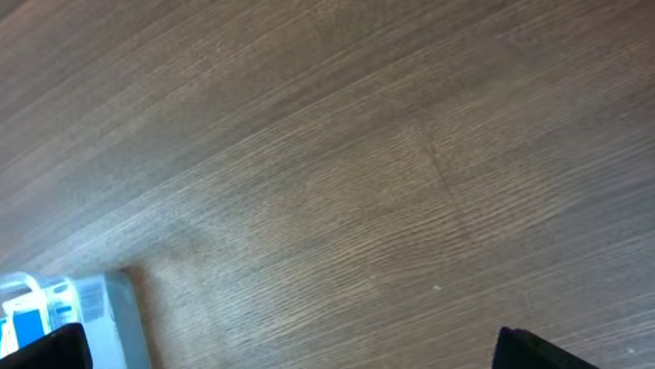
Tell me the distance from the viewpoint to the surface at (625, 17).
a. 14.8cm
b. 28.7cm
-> b. 28.7cm
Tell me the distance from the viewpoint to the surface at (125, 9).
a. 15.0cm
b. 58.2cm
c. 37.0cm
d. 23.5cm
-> c. 37.0cm
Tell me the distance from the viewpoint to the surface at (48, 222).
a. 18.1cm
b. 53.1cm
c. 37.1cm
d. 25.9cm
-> c. 37.1cm
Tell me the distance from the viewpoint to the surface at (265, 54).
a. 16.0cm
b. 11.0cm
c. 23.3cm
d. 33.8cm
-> d. 33.8cm
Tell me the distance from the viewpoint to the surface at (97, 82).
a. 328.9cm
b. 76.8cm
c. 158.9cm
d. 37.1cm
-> d. 37.1cm
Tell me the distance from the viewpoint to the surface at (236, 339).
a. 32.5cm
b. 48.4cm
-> a. 32.5cm
